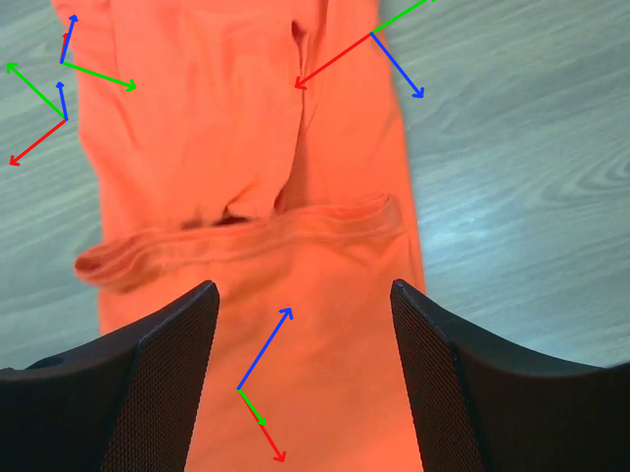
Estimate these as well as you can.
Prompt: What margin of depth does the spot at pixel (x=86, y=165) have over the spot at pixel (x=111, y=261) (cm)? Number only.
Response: 5.4

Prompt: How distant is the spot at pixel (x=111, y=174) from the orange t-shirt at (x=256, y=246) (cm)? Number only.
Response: 12.6

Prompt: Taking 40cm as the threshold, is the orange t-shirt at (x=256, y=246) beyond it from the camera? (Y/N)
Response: N

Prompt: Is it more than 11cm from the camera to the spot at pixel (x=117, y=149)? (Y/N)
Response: Y

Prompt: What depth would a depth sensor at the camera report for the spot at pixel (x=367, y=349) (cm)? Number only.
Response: 24.0

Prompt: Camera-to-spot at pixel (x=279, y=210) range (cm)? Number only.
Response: 24.3

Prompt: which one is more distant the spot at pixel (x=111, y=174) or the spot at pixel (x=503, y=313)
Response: spot at pixel (x=111, y=174)

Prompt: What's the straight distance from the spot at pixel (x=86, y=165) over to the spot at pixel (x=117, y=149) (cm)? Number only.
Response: 4.2

